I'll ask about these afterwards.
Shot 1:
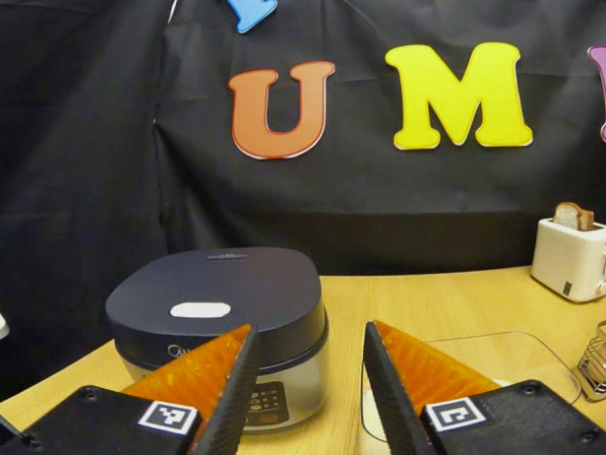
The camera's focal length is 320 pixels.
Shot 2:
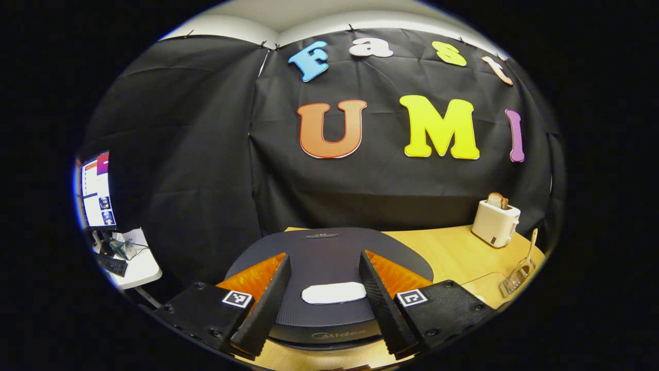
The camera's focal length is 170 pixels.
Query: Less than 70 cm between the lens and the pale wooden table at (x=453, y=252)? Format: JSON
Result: {"result": true}
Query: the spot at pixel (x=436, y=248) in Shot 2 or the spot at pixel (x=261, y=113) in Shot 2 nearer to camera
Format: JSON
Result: {"result": "spot at pixel (x=436, y=248) in Shot 2"}
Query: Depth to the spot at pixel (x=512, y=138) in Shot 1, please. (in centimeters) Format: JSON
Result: {"result_cm": 56.3}
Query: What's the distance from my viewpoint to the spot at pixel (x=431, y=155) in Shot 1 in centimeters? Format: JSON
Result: {"result_cm": 66.1}
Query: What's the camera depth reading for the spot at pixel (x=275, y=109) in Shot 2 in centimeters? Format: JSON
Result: {"result_cm": 71.7}
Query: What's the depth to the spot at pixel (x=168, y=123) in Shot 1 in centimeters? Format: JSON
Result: {"result_cm": 86.8}
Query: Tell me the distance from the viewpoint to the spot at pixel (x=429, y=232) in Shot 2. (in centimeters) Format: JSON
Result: {"result_cm": 57.9}
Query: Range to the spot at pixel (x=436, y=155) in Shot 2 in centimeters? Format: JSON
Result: {"result_cm": 52.4}
